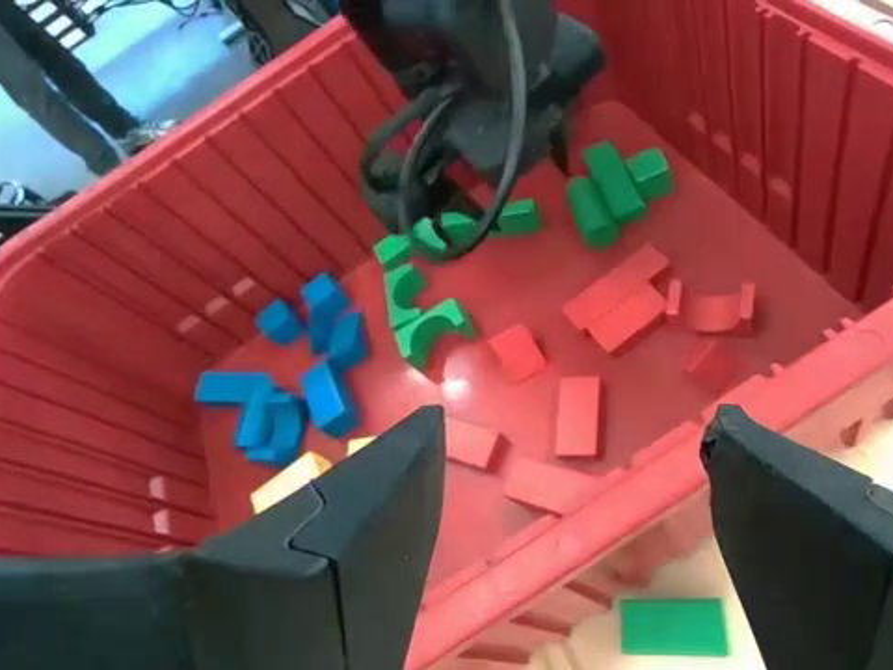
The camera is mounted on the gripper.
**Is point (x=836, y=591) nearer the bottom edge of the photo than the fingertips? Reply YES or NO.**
YES

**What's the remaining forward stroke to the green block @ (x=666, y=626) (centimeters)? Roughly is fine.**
18cm

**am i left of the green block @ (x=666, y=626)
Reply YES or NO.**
YES

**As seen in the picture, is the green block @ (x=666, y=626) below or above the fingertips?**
below

